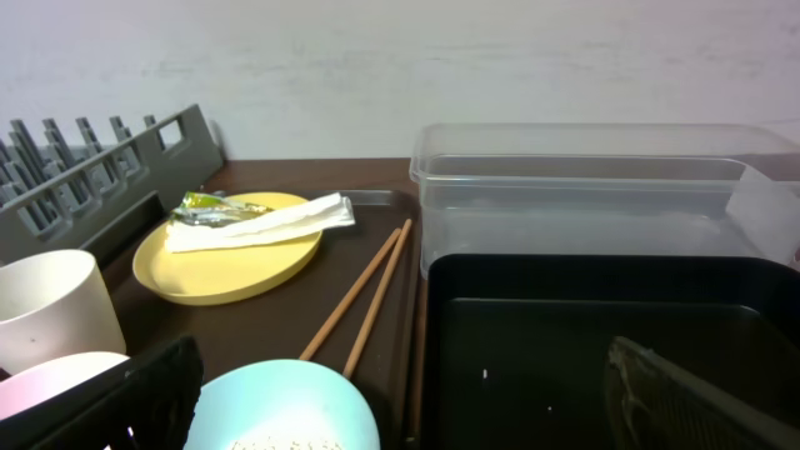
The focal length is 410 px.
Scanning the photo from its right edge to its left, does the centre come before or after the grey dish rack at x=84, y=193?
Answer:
before
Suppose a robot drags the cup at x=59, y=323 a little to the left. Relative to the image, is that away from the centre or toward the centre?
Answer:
away from the centre
